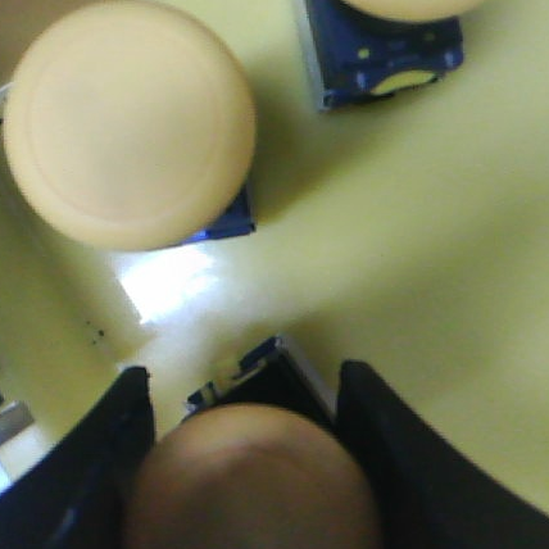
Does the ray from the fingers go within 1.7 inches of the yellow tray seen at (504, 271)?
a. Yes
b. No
b.

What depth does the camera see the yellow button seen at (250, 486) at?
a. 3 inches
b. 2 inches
a.

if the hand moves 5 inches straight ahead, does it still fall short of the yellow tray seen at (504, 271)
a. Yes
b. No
b.

